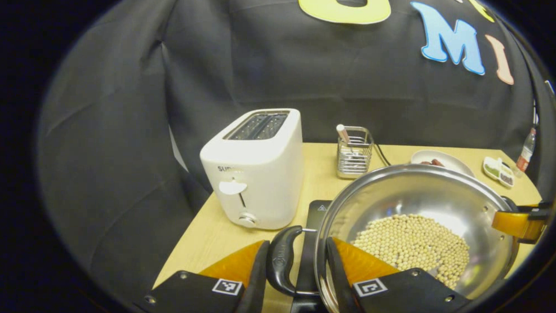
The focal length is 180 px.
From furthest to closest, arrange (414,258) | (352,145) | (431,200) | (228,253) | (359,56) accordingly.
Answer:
(359,56), (352,145), (228,253), (431,200), (414,258)

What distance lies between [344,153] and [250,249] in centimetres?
34.6

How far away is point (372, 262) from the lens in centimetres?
8.5

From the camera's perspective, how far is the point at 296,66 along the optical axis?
1.571 feet

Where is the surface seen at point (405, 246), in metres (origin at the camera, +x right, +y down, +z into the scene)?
(0.159, 0.135, 0.156)

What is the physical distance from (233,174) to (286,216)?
0.411 ft

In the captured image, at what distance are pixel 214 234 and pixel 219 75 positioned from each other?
53.0 cm

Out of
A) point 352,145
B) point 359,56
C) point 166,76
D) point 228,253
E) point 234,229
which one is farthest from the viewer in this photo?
point 166,76

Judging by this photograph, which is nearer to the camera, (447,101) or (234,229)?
(234,229)

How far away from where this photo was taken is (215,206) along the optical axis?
36.0 centimetres

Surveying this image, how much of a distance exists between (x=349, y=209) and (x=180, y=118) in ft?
2.154

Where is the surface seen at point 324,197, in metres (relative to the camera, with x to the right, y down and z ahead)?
(0.098, 0.101, 0.364)

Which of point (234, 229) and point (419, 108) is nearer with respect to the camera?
point (234, 229)

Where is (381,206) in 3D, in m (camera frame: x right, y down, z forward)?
(0.145, 0.082, 0.212)

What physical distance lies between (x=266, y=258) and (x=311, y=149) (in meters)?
0.475

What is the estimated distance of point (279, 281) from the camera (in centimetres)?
9.7

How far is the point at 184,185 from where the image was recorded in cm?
64.5

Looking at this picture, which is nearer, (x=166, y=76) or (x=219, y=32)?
(x=219, y=32)

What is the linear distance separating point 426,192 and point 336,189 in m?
0.209

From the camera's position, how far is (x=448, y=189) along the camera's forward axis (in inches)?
6.90

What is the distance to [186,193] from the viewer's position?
0.650 metres

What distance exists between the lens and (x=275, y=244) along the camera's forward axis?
0.433ft

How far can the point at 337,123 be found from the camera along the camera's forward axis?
551mm
